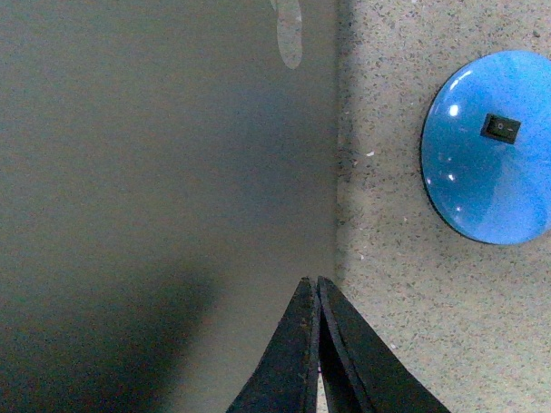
Quick one: depth of the surface at (339, 214)?
1) 13 centimeters
2) 25 centimeters
=> 2
Quick one: depth of the surface at (478, 174)?
1) 16 centimeters
2) 24 centimeters
=> 2
Quick one: depth of the surface at (543, 375)?
1) 7 centimeters
2) 15 centimeters
3) 60 centimeters
4) 30 centimeters
=> 4
Quick one: depth of the surface at (511, 384)?
1) 29 centimeters
2) 20 centimeters
=> 1
Quick one: depth of the surface at (318, 75)?
1) 12 centimeters
2) 23 centimeters
3) 7 centimeters
4) 4 centimeters
=> 2
Quick one: depth of the surface at (400, 322)?
1) 39 centimeters
2) 26 centimeters
=> 2
How far back from the lens is the surface at (467, 293)?
1) 60 centimeters
2) 279 centimeters
3) 129 centimeters
4) 28 centimeters
=> 4
So how far is the surface at (400, 322) from the surface at (543, 375)?
1) 15 centimeters
2) 10 centimeters
3) 23 centimeters
4) 35 centimeters
=> 1
